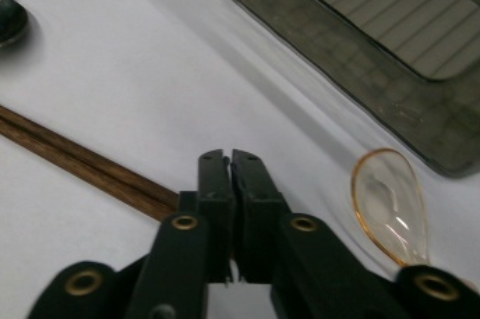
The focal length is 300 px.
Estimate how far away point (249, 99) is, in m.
0.14
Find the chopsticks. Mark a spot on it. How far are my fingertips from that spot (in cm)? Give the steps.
Where the fingertips would meet: at (220, 169), depth ≈ 11.2 cm
Chopsticks: at (41, 144), depth ≈ 13.4 cm
Ahead = object depth - fingertip depth = 13.4 - 11.2 = 2.2 cm
Right of the fingertips ≈ -7.8 cm
Down from the fingertips ≈ -1.0 cm
Total distance = √(ahead² + right² + down²) = √(2.2² + (-7.8)² + (-1.0)²) = 8.2 cm
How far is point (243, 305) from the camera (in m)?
0.11
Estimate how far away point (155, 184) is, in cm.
12.5
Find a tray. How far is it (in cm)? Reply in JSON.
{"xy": [374, 61], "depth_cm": 12.0}
